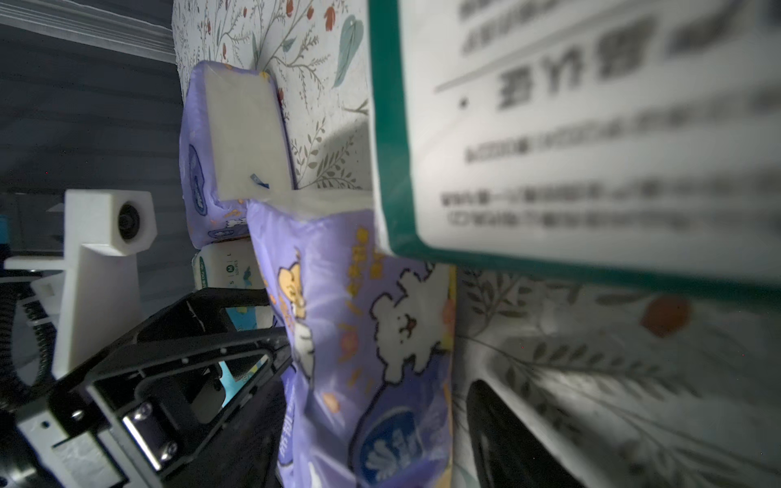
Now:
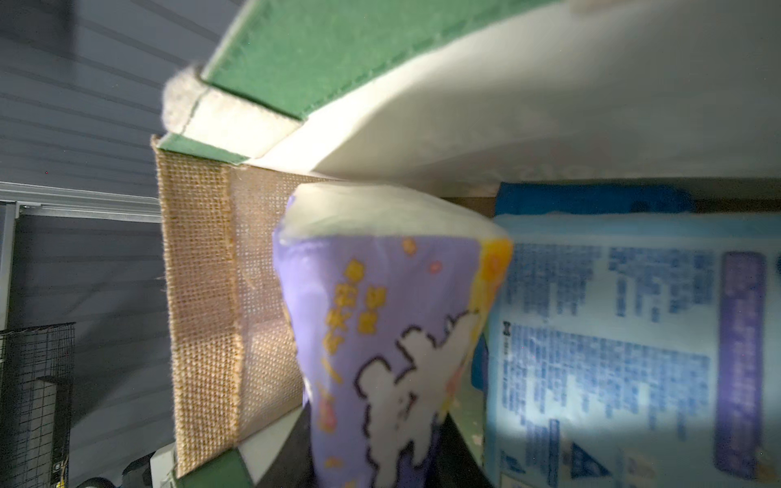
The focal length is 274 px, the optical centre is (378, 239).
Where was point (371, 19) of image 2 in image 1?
out of view
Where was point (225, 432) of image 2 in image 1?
out of view
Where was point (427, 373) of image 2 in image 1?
moved
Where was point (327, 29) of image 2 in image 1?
out of view
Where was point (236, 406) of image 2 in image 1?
out of view
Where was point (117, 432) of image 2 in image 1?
hidden
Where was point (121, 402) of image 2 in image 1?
hidden
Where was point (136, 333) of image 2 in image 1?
[82, 175]
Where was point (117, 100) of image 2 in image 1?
out of view
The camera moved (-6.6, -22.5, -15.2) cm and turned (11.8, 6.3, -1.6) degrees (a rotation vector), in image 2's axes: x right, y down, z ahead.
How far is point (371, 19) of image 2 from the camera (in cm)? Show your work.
In image 1: out of view, so can't triangulate
Depth: about 4.5 cm
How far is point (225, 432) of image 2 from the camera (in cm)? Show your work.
In image 1: out of view, so can't triangulate
Depth: about 15.2 cm
